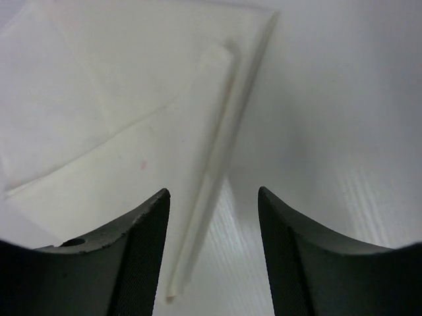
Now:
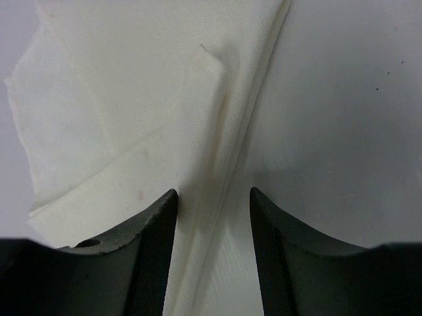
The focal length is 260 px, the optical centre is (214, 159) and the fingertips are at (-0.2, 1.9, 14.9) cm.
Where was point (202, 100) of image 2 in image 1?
[213, 84]
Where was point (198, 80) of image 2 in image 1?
[210, 67]
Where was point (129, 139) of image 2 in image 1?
[131, 117]
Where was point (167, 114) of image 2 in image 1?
[172, 95]
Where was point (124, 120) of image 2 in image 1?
[126, 100]
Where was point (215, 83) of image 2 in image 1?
[225, 71]
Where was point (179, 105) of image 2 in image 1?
[185, 88]
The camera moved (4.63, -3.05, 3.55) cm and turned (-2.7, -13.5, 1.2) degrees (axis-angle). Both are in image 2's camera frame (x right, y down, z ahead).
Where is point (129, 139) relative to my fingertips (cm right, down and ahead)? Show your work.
Same point in image 1: (131, 117)
Lens distortion: small
Corrected for the turn = (131, 117) rotated by (2.7, 13.5, -1.2) degrees = (194, 108)
Disparity in x = 194 - 129 = 65 px
Pixels from centre = 194 - 214 = -20 px
Depth = (focal length * move right - pixels from centre * move ahead) / disparity = (260 * 4.63 - (-20) * 3.55) / 65 = (1203.8 - (-71)) / 65 = 1274.8 / 65 = 19.6 cm
Right of the camera = (x - centre x) * depth / focal length = (129 - 214) * 19.6 / 260 = -6.4 cm
Down from the camera = (y - centre y) * depth / focal length = (139 - 159) * 19.6 / 260 = -1.5 cm
From the fingertips = (right, down, depth) - fingertips = (-6.4, -1.5, 19.6) - (-0.2, 1.9, 14.9) = (-6.2, -3.4, 4.7) cm
Would the fingertips close on that exact spot? no
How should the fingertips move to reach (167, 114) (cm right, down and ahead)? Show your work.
Same point in image 1: (172, 95)
Lens distortion: small
Corrected for the turn = (172, 95) rotated by (2.7, 13.5, -1.2) degrees = (232, 83)
Disparity in x = 232 - 167 = 65 px
Pixels from centre = 232 - 214 = 18 px
Depth = (focal length * move right - pixels from centre * move ahead) / disparity = (260 * 4.63 - 18 * 3.55) / 65 = (1203.8 - 63.9) / 65 = 1139.9 / 65 = 17.5 cm
Right of the camera = (x - centre x) * depth / focal length = (167 - 214) * 17.5 / 260 = -3.2 cm
Down from the camera = (y - centre y) * depth / focal length = (114 - 159) * 17.5 / 260 = -3.0 cm
From the fingertips = (right, down, depth) - fingertips = (-3.2, -3.0, 17.5) - (-0.2, 1.9, 14.9) = (-3.0, -4.9, 2.6) cm
Would the fingertips close on that exact spot? no
